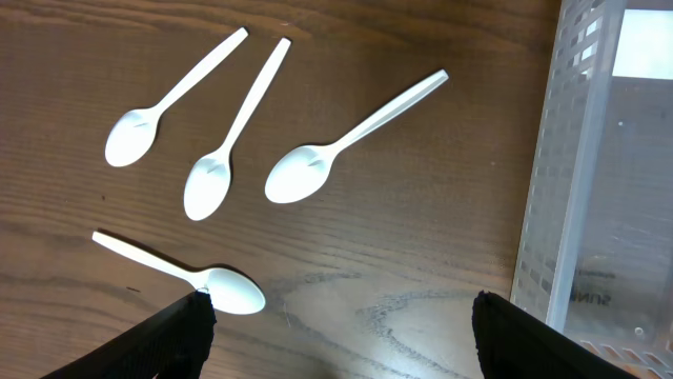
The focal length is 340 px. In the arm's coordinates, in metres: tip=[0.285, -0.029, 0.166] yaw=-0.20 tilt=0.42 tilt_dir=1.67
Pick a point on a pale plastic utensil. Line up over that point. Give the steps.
Pale plastic utensil: at (237, 296)
Going straight down, the gripper lands at: (367, 221)
Error right in the picture ≈ -0.110 m
Error up in the picture ≈ -0.068 m
Picture right, in the arm's axes = (cos(yaw), sin(yaw)) = (cos(-0.20), sin(-0.20)) = (0.980, -0.199)
Picture up, in the arm's axes = (-sin(yaw), cos(yaw)) = (0.199, 0.980)
Move = error right × picture right + error up × picture up = -0.110 × (0.980, -0.199) + (-0.068) × (0.199, 0.980) = (-0.121, -0.045) m
Goal = tip + move = (0.285, -0.029) + (-0.121, -0.045) = (0.164, -0.074) m
Distance to move = √((-0.121)² + (-0.045)²) = 0.129 m
Lined up before the move (within 0.02 m)? 0.129 ≥ 0.02, so no
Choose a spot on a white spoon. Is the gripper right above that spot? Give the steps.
White spoon: at (208, 180)
Going straight down, the gripper lands at: (367, 221)
Error right in the picture ≈ -0.133 m
Error up in the picture ≈ 0.030 m
Picture right, in the arm's axes = (cos(yaw), sin(yaw)) = (cos(-0.20), sin(-0.20)) = (0.980, -0.199)
Picture up, in the arm's axes = (-sin(yaw), cos(yaw)) = (0.199, 0.980)
Move = error right × picture right + error up × picture up = -0.133 × (0.980, -0.199) + 0.030 × (0.199, 0.980) = (-0.124, 0.056) m
Goal = tip + move = (0.285, -0.029) + (-0.124, 0.056) = (0.161, 0.027) m
Distance to move = √((-0.124)² + 0.056²) = 0.136 m
Lined up (within 0.02 m)? 0.136 ≥ 0.02, so no
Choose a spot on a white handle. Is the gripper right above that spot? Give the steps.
White handle: at (229, 43)
Going straight down, the gripper lands at: (367, 221)
Error right in the picture ≈ -0.114 m
Error up in the picture ≈ 0.142 m
Picture right, in the arm's axes = (cos(yaw), sin(yaw)) = (cos(-0.20), sin(-0.20)) = (0.980, -0.199)
Picture up, in the arm's axes = (-sin(yaw), cos(yaw)) = (0.199, 0.980)
Move = error right × picture right + error up × picture up = -0.114 × (0.980, -0.199) + 0.142 × (0.199, 0.980) = (-0.083, 0.162) m
Goal = tip + move = (0.285, -0.029) + (-0.083, 0.162) = (0.202, 0.133) m
Distance to move = √((-0.083)² + 0.162²) = 0.182 m
Lined up (within 0.02 m)? 0.182 ≥ 0.02, so no
